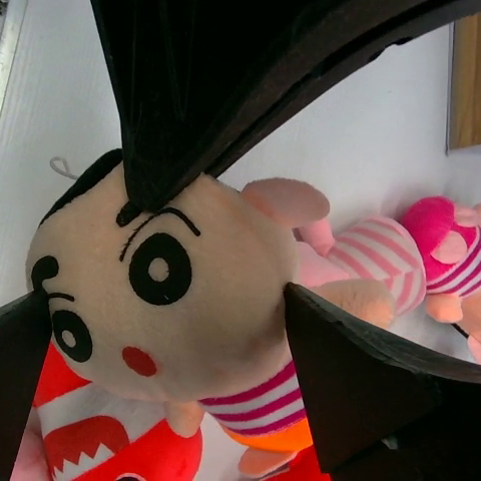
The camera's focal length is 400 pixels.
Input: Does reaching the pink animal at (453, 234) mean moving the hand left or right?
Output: right
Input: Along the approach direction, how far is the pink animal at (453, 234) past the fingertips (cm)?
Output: 14.4 cm
